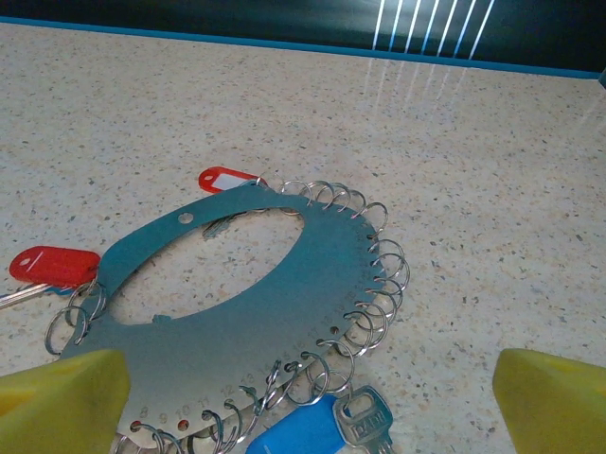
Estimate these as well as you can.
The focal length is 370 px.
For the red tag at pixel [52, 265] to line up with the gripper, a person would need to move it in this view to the right.
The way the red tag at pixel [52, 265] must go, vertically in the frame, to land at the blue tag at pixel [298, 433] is down.
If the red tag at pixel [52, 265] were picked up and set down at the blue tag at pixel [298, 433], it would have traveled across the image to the right.
